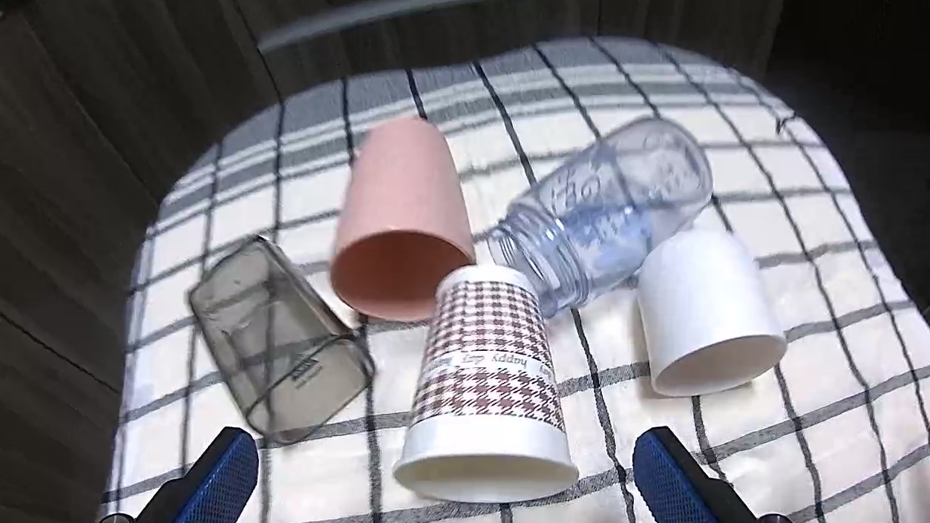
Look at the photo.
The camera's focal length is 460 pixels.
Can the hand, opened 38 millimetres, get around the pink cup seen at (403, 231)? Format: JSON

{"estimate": false}

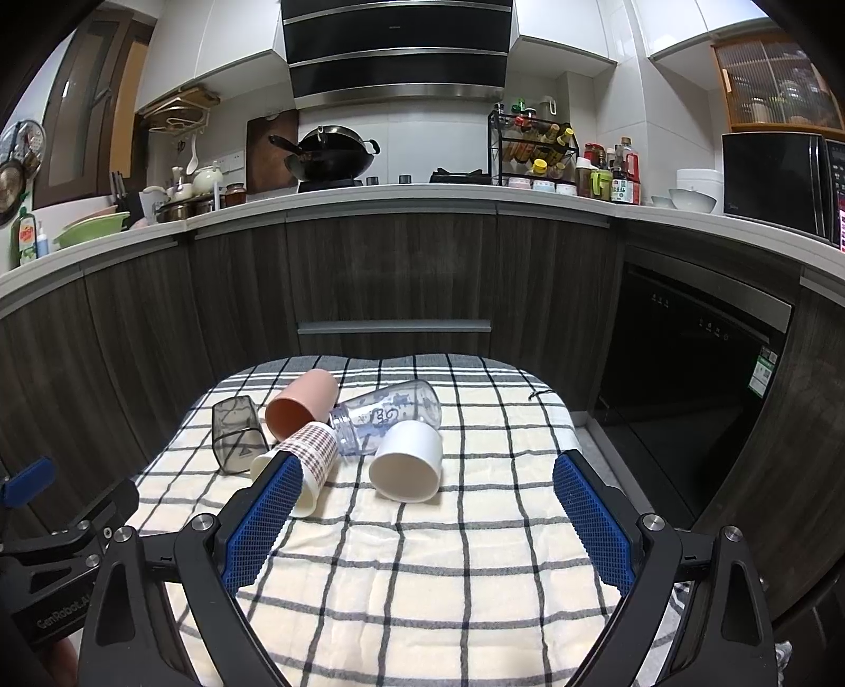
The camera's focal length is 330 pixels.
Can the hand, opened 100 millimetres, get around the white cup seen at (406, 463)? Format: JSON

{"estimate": true}

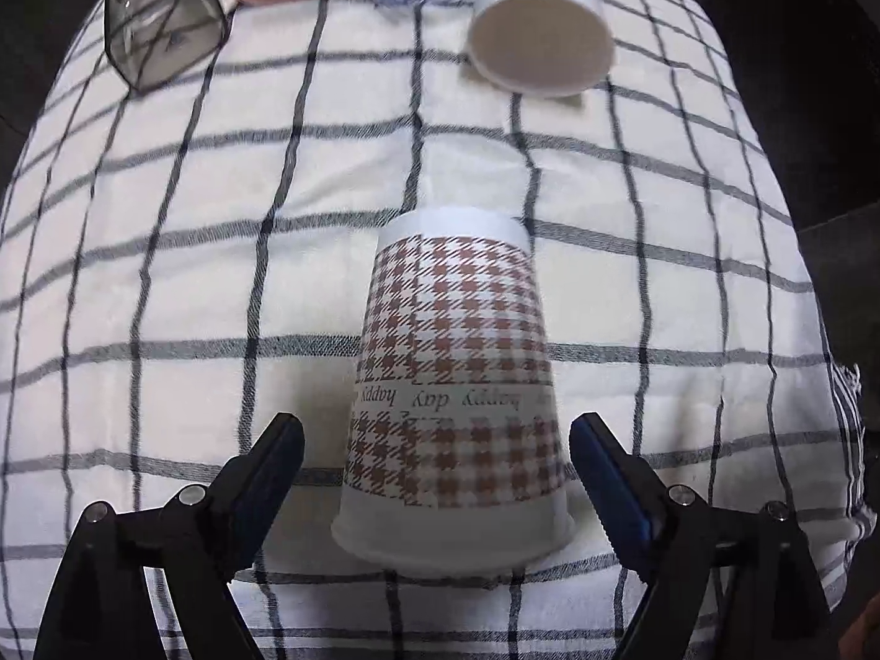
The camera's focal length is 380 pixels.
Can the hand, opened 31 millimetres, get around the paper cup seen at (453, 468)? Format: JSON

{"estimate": false}

